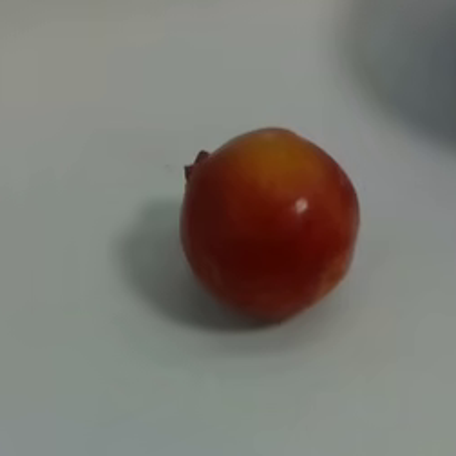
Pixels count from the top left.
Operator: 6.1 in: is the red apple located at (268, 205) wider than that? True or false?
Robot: False.
